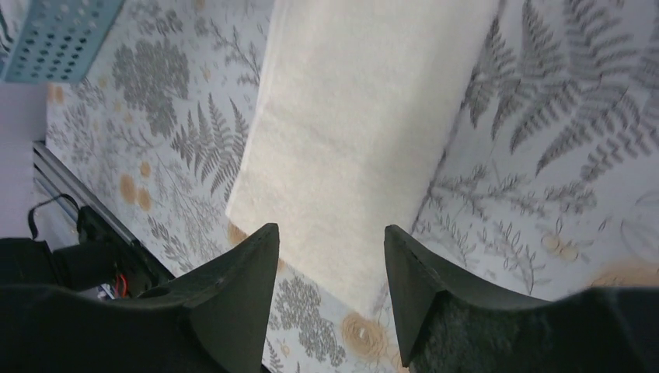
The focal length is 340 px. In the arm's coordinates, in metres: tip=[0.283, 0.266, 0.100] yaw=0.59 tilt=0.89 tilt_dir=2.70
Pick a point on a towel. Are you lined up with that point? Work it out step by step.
Towel: at (369, 62)
Spot straight below the gripper: (407, 198)
Gap right in the picture ≈ -0.029 m
Gap up in the picture ≈ 0.092 m
Picture right, in the arm's axes = (cos(yaw), sin(yaw)) = (cos(0.59), sin(0.59)) = (0.831, 0.556)
Picture up, in the arm's axes = (-sin(yaw), cos(yaw)) = (-0.556, 0.831)
Move = gap right · picture right + gap up · picture up = -0.029 · (0.831, 0.556) + 0.092 · (-0.556, 0.831) = (-0.075, 0.060) m
New position = tip + move = (0.283, 0.266) + (-0.075, 0.060) = (0.208, 0.326) m
Length of the move = √((-0.075)² + 0.060²) = 0.096 m
Lined up (within 0.02 m)? 0.096 ≥ 0.02, so no
